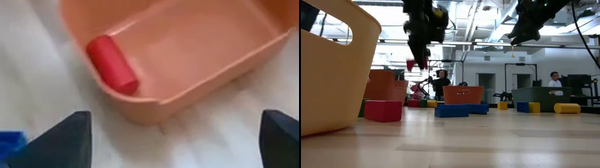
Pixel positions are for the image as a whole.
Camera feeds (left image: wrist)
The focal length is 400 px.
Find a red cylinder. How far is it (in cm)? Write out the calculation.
Pixel: (112, 66)
Edge pixels: (100, 75), (125, 58)
Span in pixels = sqrt((125 - 100)^2 + (75 - 58)^2) = 30 px
Real span ≈ 2.9 cm
Distance = focal length * real span / span in pixels = 400 * 2.9 / 30 = 38.7 cm
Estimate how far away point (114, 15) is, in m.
0.413
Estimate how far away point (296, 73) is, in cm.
37.8
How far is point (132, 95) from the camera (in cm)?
37.9
